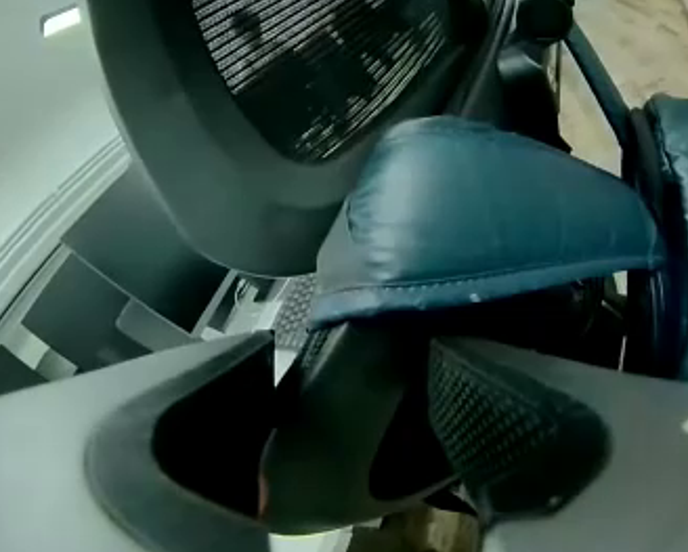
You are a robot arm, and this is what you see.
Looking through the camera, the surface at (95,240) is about 49.6 cm away.
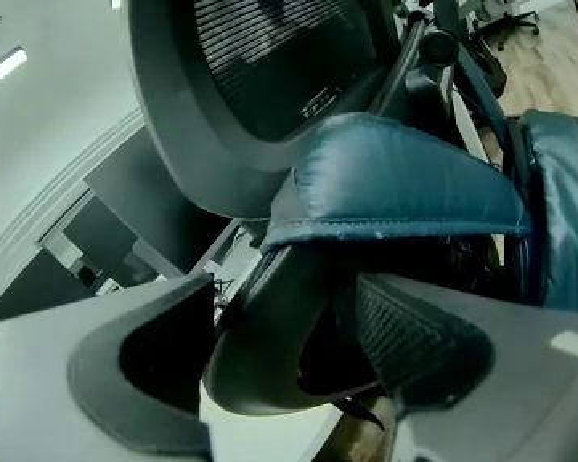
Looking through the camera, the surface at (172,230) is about 48.1 cm away.
